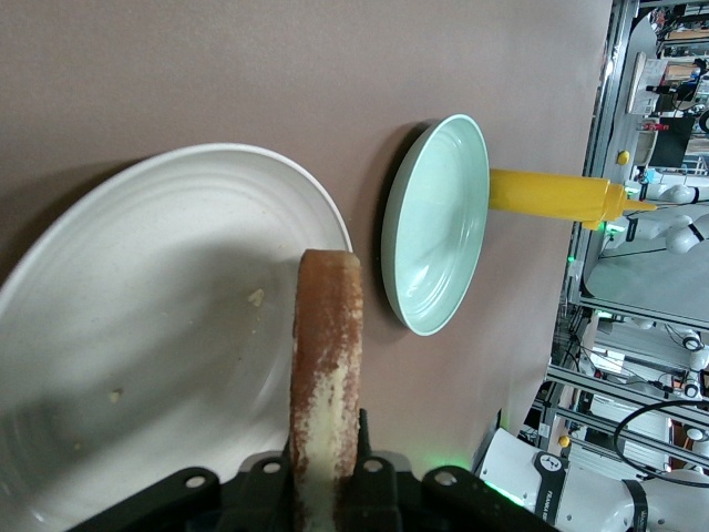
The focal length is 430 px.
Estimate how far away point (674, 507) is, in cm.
68.7
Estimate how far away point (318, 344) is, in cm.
10.9
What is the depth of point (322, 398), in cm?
10.6
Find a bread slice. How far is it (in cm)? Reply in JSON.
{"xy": [328, 298], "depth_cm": 11.6}
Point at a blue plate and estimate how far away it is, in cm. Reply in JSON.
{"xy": [437, 205], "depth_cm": 41.0}
